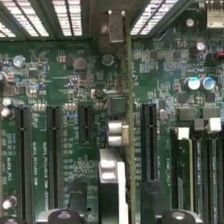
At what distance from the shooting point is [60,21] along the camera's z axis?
0.16m

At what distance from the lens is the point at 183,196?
210 mm

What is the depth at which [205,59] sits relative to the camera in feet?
0.70

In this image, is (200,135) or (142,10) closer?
(142,10)

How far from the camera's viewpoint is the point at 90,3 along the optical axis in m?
0.13

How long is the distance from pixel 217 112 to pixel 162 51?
5.4cm

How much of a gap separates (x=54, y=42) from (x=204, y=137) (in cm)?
11.5

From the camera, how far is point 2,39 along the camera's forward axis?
0.20 m

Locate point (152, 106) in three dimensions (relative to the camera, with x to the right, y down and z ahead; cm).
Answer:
(2.6, -0.4, 20.3)

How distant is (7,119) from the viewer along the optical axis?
0.659 ft

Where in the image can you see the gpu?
(113, 204)

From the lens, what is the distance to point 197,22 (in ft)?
0.67

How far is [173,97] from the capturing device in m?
0.21

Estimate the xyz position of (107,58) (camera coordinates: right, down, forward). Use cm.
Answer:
(-0.3, -3.5, 20.7)

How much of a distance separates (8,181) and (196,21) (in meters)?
0.16

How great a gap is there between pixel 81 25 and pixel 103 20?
0.02 metres

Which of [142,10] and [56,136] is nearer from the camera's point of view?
[142,10]

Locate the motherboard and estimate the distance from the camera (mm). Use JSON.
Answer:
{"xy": [49, 76], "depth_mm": 206}

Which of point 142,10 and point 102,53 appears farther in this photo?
point 102,53
